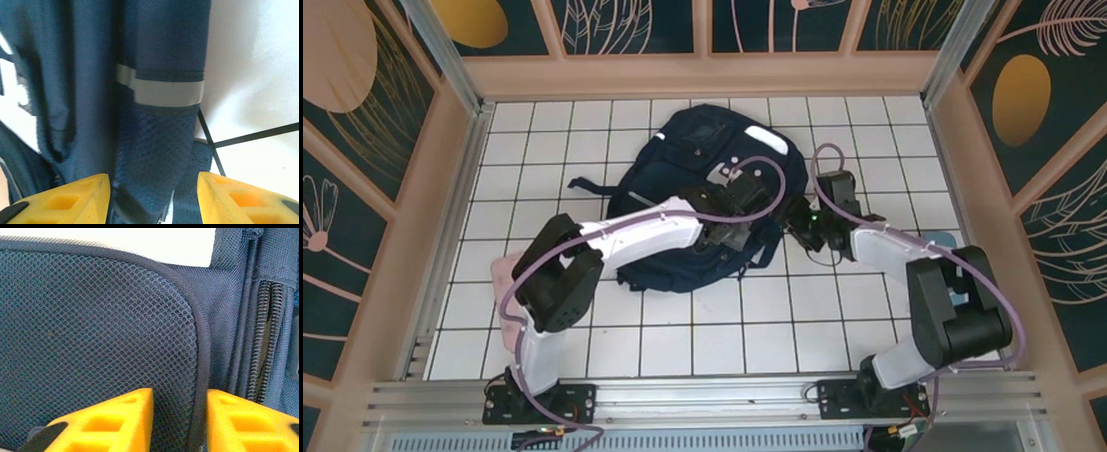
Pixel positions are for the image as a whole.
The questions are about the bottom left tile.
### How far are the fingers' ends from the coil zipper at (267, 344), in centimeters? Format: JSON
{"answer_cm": 4.7}

